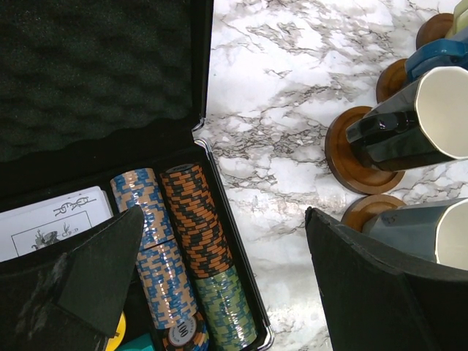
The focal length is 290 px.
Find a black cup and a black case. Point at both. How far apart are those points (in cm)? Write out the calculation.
Black cup: at (417, 129), depth ~ 23.6 cm
Black case: at (72, 49), depth ~ 16.5 cm
Gap in the image plane ~ 24.9 cm
Depth gap = 23.6 - 16.5 = 7.1 cm
Total distance = sqrt(gap in the image plane**2 + depth gap**2) = sqrt(24.9**2 + 7.1**2) = 25.9 cm
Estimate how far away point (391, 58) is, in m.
0.389
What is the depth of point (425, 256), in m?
0.222
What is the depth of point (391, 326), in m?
0.069
